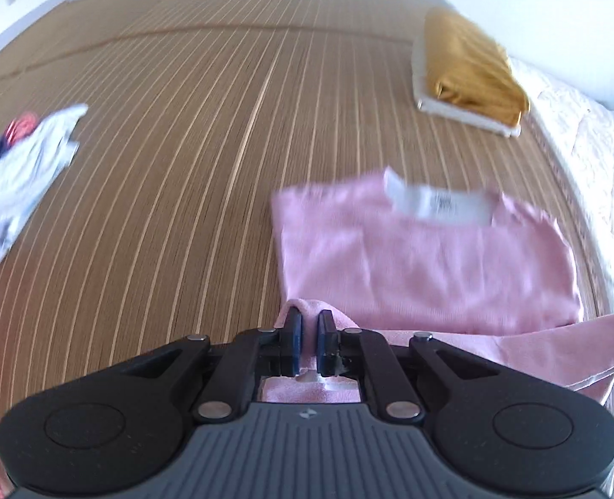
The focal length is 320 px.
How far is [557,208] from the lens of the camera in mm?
372

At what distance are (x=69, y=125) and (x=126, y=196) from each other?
22.5 cm

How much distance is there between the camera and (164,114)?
417 millimetres

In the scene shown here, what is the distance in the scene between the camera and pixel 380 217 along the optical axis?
334mm

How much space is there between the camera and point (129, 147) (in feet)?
1.260

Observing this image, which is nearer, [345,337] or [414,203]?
[345,337]

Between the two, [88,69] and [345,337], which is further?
[88,69]

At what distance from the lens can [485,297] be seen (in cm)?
29.9

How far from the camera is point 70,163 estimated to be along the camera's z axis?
0.371 metres

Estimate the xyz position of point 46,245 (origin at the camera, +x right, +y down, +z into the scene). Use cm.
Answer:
(-33.5, -0.6, 30.8)

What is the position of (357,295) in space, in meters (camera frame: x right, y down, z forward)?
(0.047, 0.042, 0.294)

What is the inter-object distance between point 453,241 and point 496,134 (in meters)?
0.262

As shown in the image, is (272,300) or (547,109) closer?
(272,300)

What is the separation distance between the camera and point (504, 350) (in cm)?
24.0

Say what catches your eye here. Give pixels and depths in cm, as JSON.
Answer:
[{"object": "bamboo mat", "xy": [182, 144], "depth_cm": 38.6}, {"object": "white label", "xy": [438, 204], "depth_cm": 34.6}, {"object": "pink garment", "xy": [425, 267], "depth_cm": 31.0}]

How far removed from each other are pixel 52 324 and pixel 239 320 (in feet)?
0.736

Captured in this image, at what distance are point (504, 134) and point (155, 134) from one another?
0.532m

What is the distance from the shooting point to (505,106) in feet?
1.228
